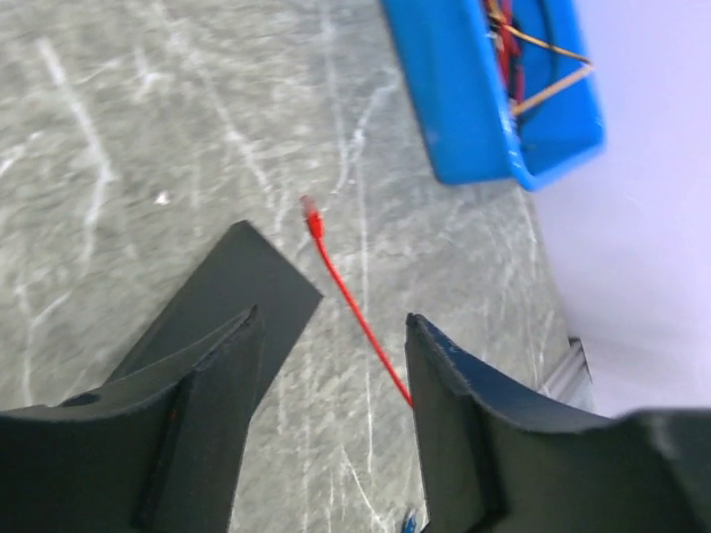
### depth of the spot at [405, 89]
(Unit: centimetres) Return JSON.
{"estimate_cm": 55.5}

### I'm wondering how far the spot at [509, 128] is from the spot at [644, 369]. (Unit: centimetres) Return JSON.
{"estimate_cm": 55.6}

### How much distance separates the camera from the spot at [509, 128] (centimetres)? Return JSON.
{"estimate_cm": 46.0}

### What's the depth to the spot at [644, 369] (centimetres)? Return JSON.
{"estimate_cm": 76.3}

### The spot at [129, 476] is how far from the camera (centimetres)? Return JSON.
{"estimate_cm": 6.2}

